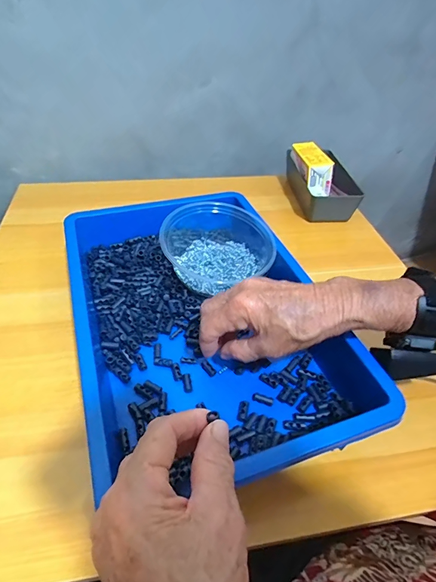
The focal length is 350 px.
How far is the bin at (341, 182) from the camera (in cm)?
63.0
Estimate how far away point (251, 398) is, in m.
0.35
